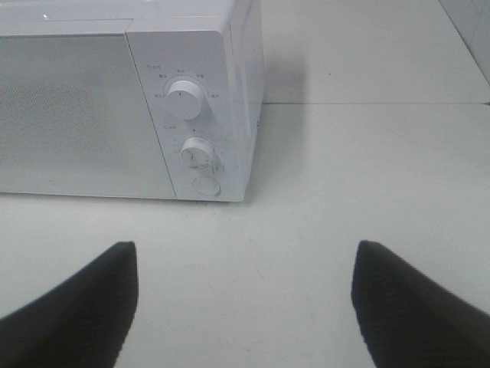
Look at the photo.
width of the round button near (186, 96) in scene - 0.035 metres
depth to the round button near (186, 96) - 0.374 metres
